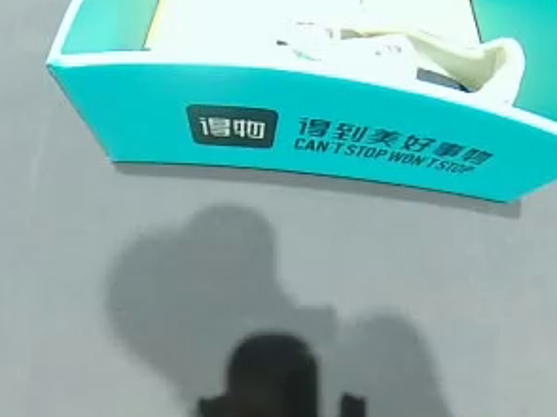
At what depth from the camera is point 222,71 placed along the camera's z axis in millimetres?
203

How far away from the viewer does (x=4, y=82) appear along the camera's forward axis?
0.343 meters

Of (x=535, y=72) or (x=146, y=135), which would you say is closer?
(x=146, y=135)

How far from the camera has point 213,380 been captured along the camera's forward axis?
0.278m

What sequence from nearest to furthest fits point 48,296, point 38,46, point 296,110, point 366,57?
point 296,110, point 366,57, point 48,296, point 38,46

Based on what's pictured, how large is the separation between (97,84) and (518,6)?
38.4 centimetres

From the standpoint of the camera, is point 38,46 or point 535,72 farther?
point 38,46

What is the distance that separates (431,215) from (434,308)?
81 mm

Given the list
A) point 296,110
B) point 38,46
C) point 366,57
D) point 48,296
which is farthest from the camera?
point 38,46

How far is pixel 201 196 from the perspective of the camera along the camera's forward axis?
320 millimetres

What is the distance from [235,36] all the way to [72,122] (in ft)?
0.556

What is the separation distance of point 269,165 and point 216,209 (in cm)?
5.4

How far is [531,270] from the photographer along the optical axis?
32.8 centimetres

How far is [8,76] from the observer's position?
0.345 metres

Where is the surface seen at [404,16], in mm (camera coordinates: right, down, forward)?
(131, -218, 394)

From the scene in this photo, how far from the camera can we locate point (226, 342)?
28.7cm

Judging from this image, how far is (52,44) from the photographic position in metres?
0.359

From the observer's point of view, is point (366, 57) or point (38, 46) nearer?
point (366, 57)

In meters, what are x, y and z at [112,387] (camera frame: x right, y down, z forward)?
(-0.131, 0.131, 0.269)

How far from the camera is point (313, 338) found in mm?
293

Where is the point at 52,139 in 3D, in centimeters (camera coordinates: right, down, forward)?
(-20.7, -7.2, 32.6)

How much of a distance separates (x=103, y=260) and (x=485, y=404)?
1.139 ft

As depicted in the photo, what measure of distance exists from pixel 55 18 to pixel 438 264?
0.475 metres
